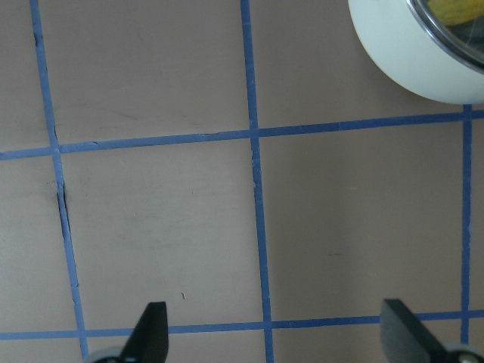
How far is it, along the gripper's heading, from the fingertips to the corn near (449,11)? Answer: about 0.176m
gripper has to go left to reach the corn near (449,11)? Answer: no
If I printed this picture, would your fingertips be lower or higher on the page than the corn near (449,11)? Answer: lower
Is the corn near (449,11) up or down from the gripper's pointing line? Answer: up
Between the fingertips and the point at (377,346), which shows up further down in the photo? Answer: the point at (377,346)
